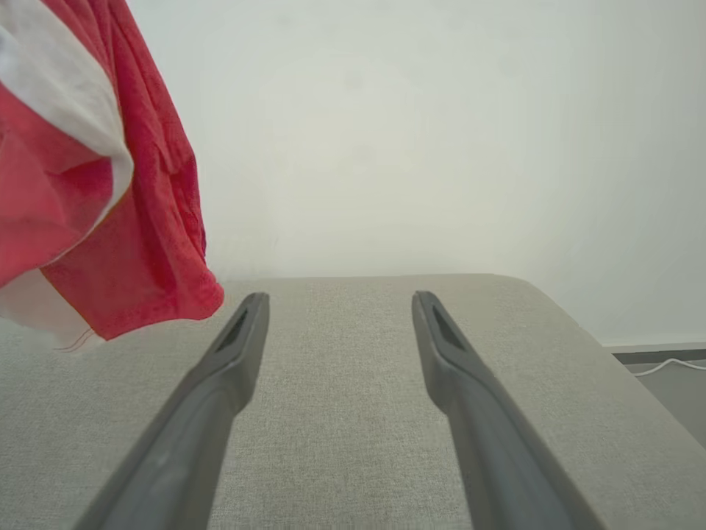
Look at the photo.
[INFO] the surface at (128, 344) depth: 14.5 inches
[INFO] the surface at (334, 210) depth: 24.9 inches
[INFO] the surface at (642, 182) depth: 25.7 inches
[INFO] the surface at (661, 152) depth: 24.8 inches
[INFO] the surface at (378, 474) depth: 10.4 inches
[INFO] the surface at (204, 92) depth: 21.2 inches
